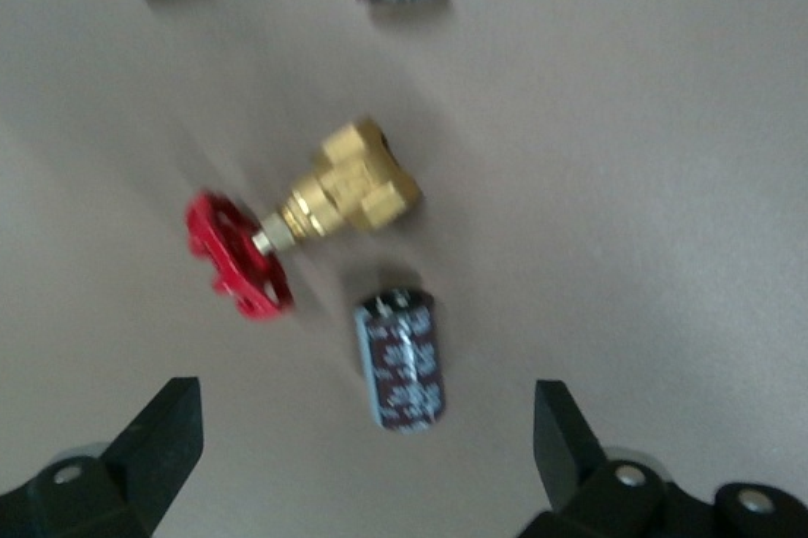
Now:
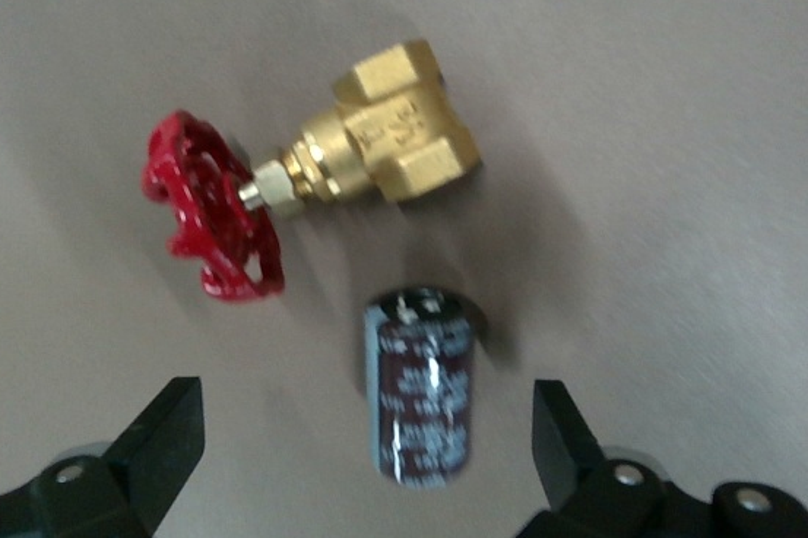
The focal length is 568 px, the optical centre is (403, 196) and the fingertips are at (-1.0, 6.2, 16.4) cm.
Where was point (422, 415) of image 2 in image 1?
[405, 379]
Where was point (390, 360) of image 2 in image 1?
[376, 343]
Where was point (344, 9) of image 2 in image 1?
[308, 99]
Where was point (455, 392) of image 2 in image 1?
[425, 359]
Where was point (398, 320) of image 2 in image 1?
[378, 314]
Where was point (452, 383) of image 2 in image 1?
[422, 353]
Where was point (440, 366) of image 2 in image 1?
[412, 342]
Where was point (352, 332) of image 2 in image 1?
[346, 327]
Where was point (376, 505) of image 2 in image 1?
[378, 450]
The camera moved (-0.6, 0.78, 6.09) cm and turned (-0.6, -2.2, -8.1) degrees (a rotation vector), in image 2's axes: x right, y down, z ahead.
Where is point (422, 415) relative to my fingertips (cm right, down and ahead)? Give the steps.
Match in image 1: (405, 379)
Lens distortion: small
Without the rotation = (405, 379) rotated by (0.6, 2.2, 8.1) degrees = (401, 372)
Disparity in y = 372 - 415 = -43 px
Pixels from centre = 372 - 196 = 176 px
Depth = (focal length * move down - pixels from centre * move ahead) / disparity = (568 * 0.78 - 176 * 6.09) / (-43) = (443.04 - 1071.84) / (-43) = -628.8 / (-43) = 14.6 cm
Right of the camera = (x - centre x) * depth / focal length = (422 - 403) * 14.6 / 568 = 0.5 cm
Down from the camera = (y - centre y) * depth / focal length = (415 - 196) * 14.6 / 568 = 5.6 cm
Offset = (right, down, depth) - fingertips = (0.5, 5.6, 14.6) - (-1.0, 6.2, 16.4) = (1.5, -0.6, -1.8) cm
Between the fingers? yes
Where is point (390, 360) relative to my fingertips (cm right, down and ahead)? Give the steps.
Match in image 1: (376, 343)
Lens distortion: small
Without the rotation = (376, 343) rotated by (0.6, 2.2, 8.1) degrees = (378, 333)
Disparity in y = 333 - 360 = -27 px
Pixels from centre = 333 - 196 = 137 px
Depth = (focal length * move down - pixels from centre * move ahead) / disparity = (568 * 0.78 - 137 * 6.09) / (-27) = (443.04 - 834.33) / (-27) = -391.29 / (-27) = 14.5 cm
Right of the camera = (x - centre x) * depth / focal length = (390 - 403) * 14.5 / 568 = -0.3 cm
Down from the camera = (y - centre y) * depth / focal length = (360 - 196) * 14.5 / 568 = 4.2 cm
Offset = (right, down, depth) - fingertips = (-0.3, 4.2, 14.5) - (-1.0, 6.2, 16.4) = (0.7, -2.0, -1.9) cm
Between the fingers? no
